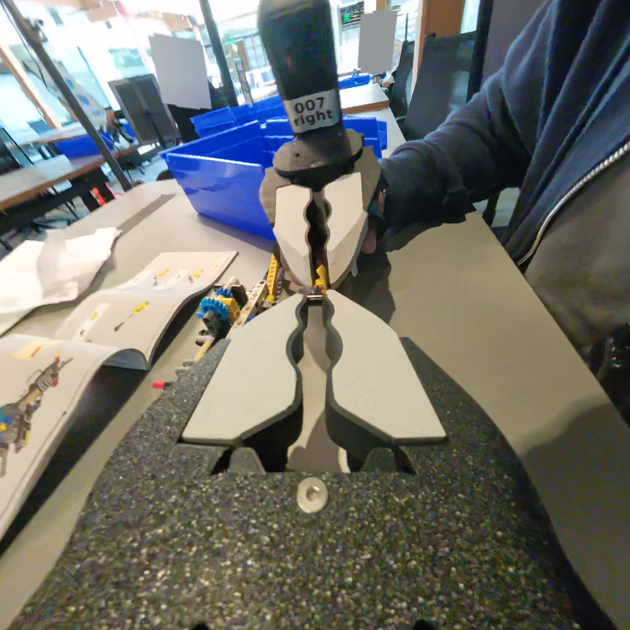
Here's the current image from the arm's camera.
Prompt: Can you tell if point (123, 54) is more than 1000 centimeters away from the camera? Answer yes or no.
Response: No.

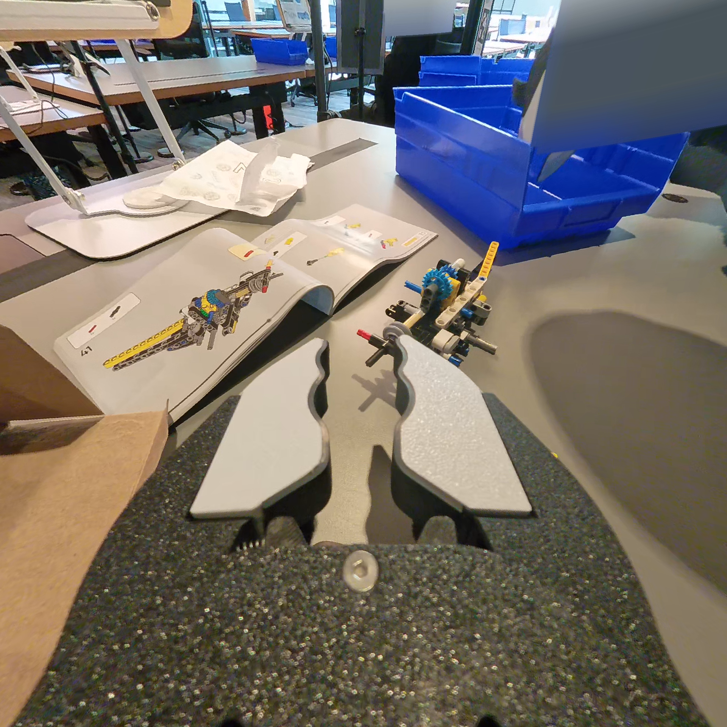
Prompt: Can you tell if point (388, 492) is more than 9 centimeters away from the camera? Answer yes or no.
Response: Yes.

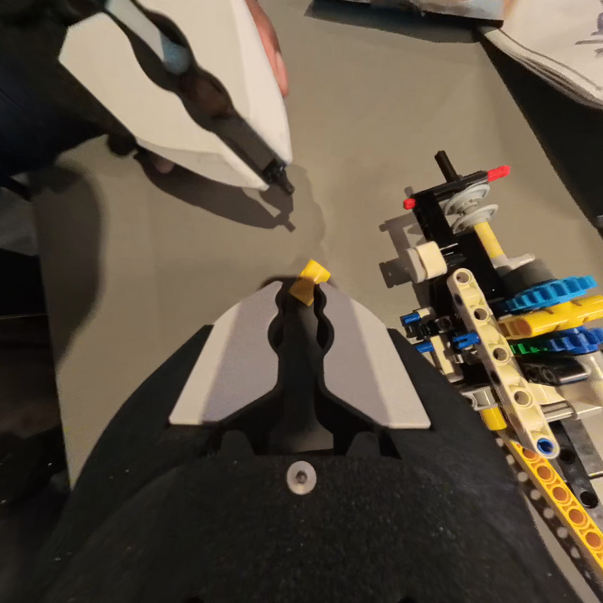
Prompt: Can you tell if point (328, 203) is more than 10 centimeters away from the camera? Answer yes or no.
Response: Yes.

